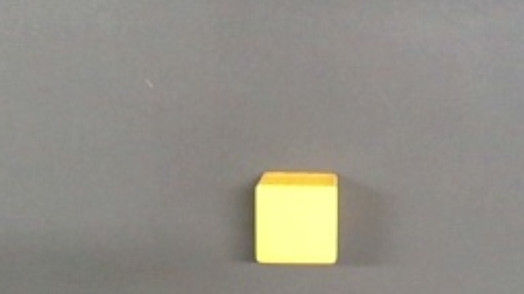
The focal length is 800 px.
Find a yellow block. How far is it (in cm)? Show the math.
Pixel: (297, 206)
Opposite edges: (255, 218), (336, 218)
Span in the image = 336 - 255 = 81 px
True span ≈ 5.0 cm
Distance = focal length · true span / span in the image = 800 · 5.0 / 81 = 49.4 cm
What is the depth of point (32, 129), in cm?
54.5
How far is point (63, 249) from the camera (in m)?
0.558
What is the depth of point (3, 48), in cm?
53.7
